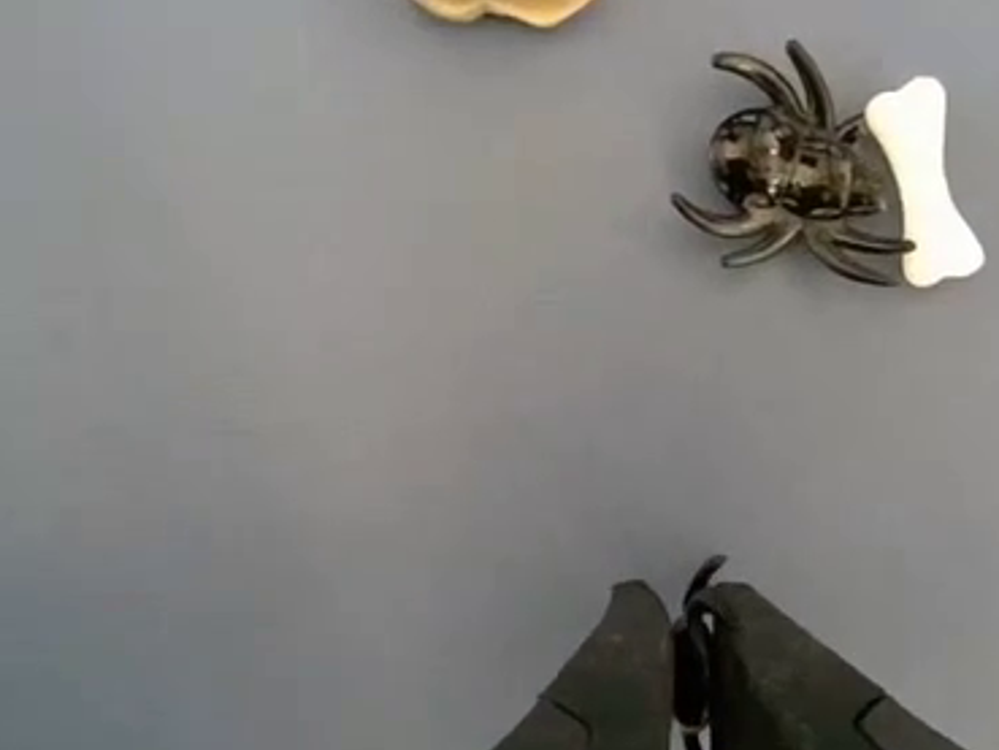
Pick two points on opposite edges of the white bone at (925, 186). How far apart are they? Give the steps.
True size: about 2.5 cm
Opposite edges: (901, 87), (947, 277)
Size in the image = sqrt((947 - 901)^2 + (277 - 87)^2) = 195 px
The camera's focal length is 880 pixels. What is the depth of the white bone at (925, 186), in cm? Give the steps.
Distance from the camera = focal length * true size / size in the image = 880 * 2.5 / 195 = 11.3 cm
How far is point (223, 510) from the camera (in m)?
0.12
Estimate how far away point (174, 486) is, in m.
0.12
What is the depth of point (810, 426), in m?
0.12
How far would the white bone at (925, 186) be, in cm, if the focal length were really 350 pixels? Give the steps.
Distance from the camera = focal length * true size / size in the image = 350 * 2.5 / 195 = 4.5 cm
